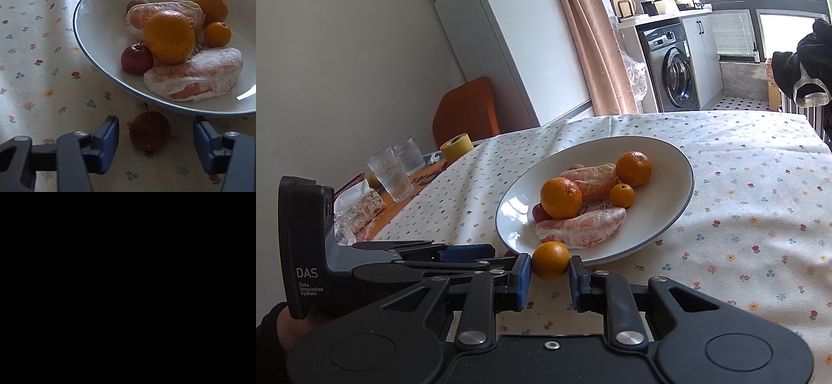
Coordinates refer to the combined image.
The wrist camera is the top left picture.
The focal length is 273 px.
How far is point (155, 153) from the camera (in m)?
0.168
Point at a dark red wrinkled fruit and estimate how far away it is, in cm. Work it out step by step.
Position in the image: (149, 130)
Endpoints: (136, 149), (163, 114)
Apparent size = √((163 − 136)² + (149 − 114)²) = 44 px
Real size ≈ 2.8 cm
Depth = focal length × real size ÷ apparent size = 273 × 2.8 ÷ 44 = 17.4 cm
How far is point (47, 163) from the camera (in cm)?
8.6
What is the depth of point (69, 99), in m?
0.189
